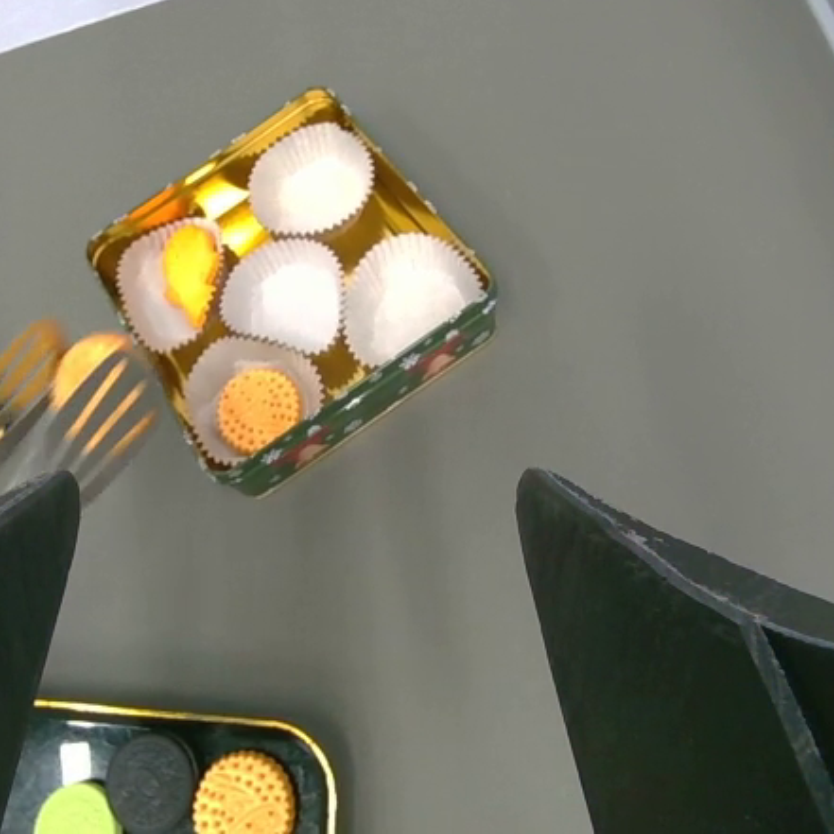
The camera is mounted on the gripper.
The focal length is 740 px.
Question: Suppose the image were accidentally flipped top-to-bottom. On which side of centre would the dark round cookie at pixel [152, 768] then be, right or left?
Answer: left

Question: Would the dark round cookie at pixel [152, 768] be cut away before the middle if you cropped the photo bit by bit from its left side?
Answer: yes

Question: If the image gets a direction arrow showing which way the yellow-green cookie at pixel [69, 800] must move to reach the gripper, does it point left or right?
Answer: right

